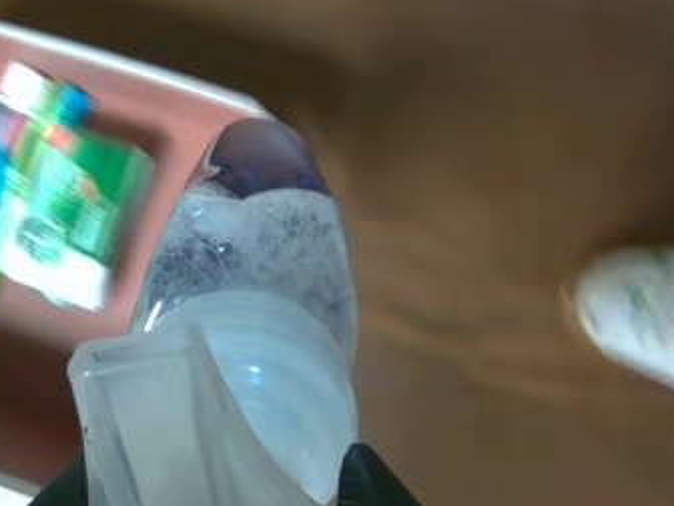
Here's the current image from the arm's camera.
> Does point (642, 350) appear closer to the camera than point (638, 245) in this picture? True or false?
true
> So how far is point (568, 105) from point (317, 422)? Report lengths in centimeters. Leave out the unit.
30.3
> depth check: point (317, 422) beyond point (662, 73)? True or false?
false
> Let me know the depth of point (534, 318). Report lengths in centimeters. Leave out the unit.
36.6
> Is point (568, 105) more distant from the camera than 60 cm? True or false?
false
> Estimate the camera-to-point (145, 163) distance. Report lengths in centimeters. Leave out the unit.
33.9
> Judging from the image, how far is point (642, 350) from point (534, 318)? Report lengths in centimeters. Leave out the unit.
7.9
